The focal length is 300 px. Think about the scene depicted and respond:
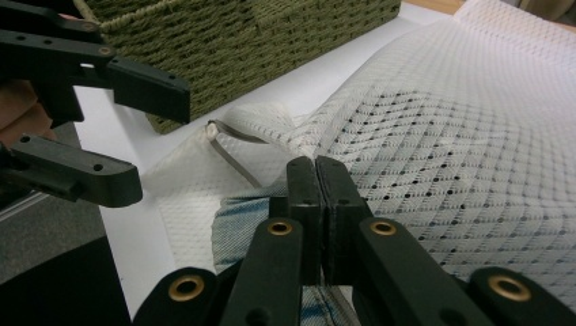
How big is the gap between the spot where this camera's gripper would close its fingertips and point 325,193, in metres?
0.03

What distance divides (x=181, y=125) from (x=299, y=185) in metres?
0.28

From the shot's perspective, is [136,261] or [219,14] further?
[219,14]

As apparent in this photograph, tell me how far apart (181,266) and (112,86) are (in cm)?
13.8

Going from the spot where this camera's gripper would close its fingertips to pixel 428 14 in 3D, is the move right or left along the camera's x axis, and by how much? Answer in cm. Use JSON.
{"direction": "right", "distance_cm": 19.7}

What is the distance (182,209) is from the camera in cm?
25.4

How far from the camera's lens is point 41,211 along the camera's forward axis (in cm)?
115.1

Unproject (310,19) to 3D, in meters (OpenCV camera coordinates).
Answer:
(0.027, -0.170, 0.350)

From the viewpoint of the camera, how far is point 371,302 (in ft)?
0.21

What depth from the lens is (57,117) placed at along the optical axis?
0.564 feet

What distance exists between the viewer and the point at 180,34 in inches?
10.89

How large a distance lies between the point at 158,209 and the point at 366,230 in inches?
9.22

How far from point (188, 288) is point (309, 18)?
352 millimetres

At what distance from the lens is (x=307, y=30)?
35.6cm

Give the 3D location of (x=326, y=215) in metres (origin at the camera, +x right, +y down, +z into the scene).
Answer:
(0.011, 0.015, 0.083)

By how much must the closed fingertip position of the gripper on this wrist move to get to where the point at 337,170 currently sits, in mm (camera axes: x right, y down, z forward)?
(8, -4, -15)

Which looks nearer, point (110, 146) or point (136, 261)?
point (136, 261)

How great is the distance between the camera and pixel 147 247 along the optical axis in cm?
23.7

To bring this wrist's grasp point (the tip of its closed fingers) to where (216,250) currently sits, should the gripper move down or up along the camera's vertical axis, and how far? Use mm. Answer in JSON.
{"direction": "down", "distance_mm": 33}

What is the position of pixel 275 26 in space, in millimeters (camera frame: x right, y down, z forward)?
(-14, -152, 329)

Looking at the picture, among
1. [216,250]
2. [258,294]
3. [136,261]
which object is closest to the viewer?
[258,294]

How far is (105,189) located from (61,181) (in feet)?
0.05

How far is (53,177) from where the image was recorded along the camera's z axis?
118mm

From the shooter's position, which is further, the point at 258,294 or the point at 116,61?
the point at 116,61

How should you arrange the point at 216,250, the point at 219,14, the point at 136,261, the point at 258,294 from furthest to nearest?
1. the point at 219,14
2. the point at 136,261
3. the point at 216,250
4. the point at 258,294

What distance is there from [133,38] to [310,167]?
23.8 centimetres

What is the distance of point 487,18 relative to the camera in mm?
325
